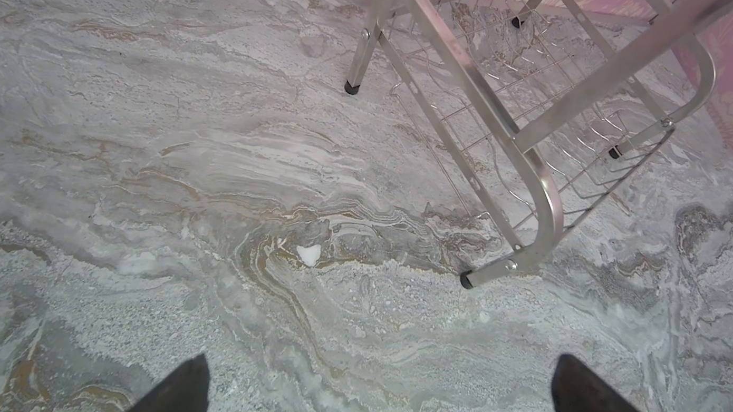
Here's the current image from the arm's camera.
measured fingertip distance to the dish rack at pixel [540, 133]: 18 centimeters.
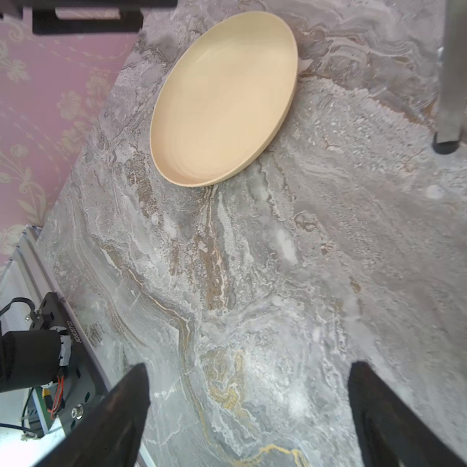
measured fingertip distance to the cream-yellow plate at pixel [228, 90]: 31 centimeters.
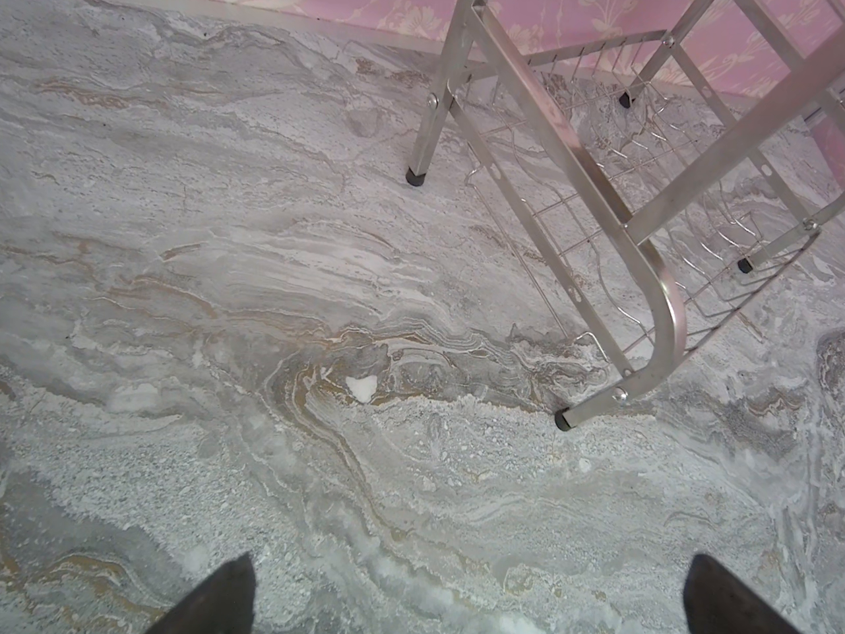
measured fingertip distance to the dish rack at pixel [586, 164]: 21 centimeters.
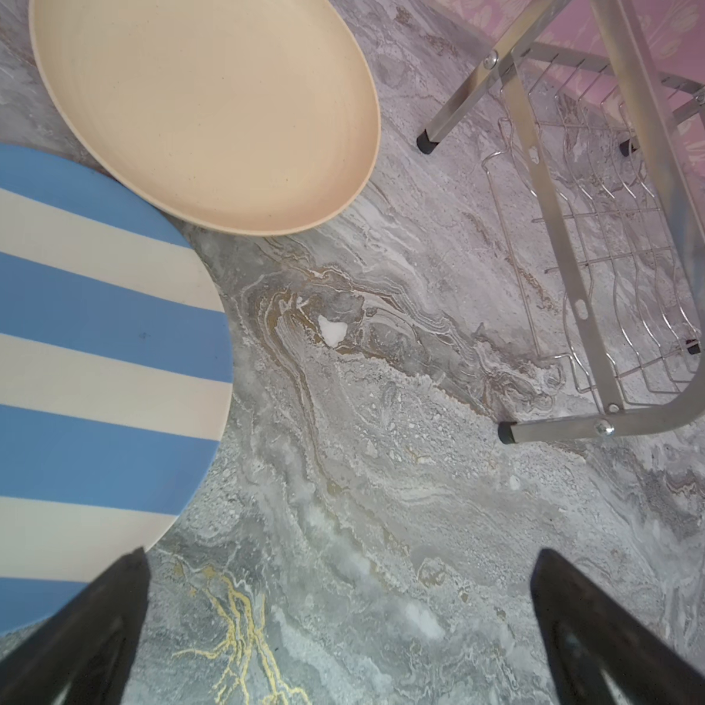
measured fingertip distance to the plain cream-yellow plate at pixel [217, 98]: 27 centimeters.
